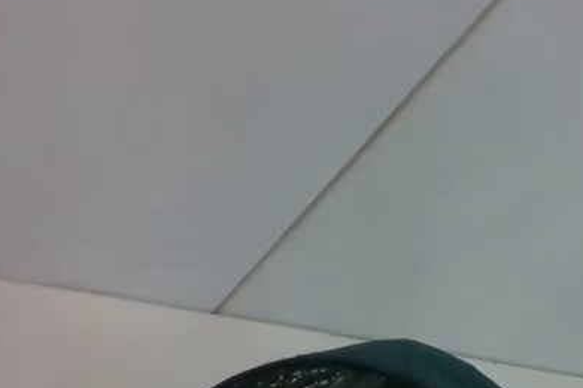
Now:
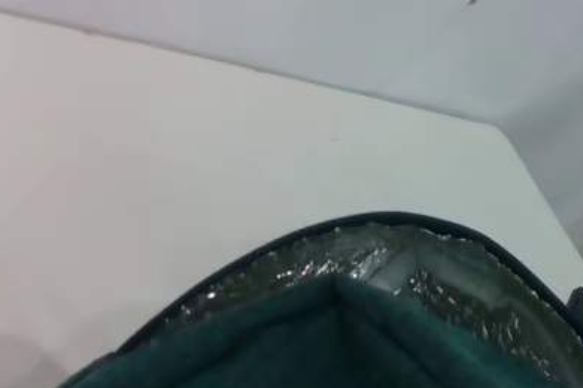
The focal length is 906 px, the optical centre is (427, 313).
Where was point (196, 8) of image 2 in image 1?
[456, 318]
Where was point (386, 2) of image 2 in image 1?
out of view
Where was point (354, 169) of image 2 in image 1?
out of view
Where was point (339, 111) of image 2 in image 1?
out of view
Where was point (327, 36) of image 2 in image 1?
[557, 333]
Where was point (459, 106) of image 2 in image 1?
out of view
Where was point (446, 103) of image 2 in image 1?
out of view
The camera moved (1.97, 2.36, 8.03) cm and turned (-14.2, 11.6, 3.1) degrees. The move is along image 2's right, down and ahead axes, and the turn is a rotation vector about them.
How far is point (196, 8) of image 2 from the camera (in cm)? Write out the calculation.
Match in image 1: (456, 318)
Lens distortion: small
Corrected for the turn = (456, 318) rotated by (14.2, -11.6, -3.1) degrees = (262, 90)
Disparity in y = 90 - 8 = 82 px
Pixels from centre = 90 - 313 = -223 px
Depth = (focal length · move down - pixels from centre · move ahead) / disparity = (906 · 2.36 - (-223) · 8.03) / 82 = (2138.16 - (-1790.69)) / 82 = 3928.85 / 82 = 47.9 cm
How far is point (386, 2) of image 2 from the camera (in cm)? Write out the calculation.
Match in image 1: out of view, so can't triangulate
Depth ≈ 57.5 cm
